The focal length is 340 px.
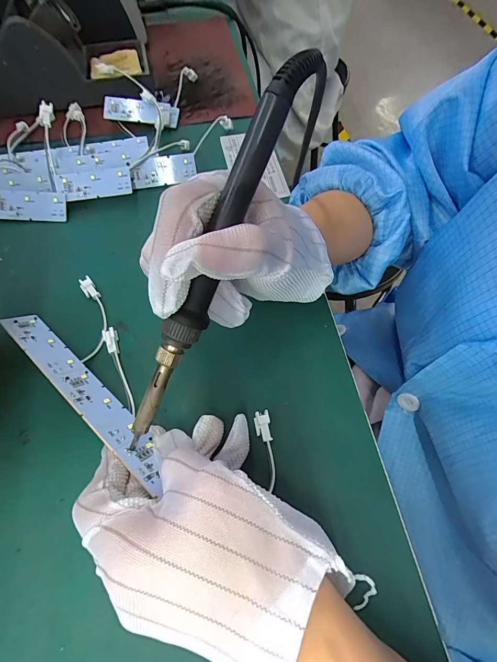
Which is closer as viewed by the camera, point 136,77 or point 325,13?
point 136,77

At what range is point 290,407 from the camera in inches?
8.96

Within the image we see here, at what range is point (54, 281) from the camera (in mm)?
279

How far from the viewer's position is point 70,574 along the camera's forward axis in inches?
7.31

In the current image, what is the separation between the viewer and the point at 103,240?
11.49 inches

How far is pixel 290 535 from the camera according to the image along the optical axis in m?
0.13

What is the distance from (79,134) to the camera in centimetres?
34.5

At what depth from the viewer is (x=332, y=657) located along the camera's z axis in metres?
0.12

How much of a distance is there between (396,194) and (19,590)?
337mm

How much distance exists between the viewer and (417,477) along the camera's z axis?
12.94 inches

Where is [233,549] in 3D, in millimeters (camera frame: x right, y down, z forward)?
(-6, 80, 127)

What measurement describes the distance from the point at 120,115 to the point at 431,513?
494 mm

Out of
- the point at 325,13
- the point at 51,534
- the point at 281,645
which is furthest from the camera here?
the point at 325,13

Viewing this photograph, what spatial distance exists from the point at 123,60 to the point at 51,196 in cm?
20.6

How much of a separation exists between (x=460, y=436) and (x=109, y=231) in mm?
323

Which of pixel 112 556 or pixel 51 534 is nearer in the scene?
pixel 112 556

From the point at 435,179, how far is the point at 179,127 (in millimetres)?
256

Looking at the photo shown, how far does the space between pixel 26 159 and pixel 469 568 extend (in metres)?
0.55

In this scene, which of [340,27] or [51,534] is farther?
[340,27]

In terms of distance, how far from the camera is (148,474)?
0.18 metres

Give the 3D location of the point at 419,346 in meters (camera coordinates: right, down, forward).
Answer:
(0.146, 0.014, 0.294)

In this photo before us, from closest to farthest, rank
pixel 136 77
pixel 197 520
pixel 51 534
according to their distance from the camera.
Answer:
pixel 197 520 < pixel 51 534 < pixel 136 77

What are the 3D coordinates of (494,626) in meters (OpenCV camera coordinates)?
(0.214, 0.257, 0.300)
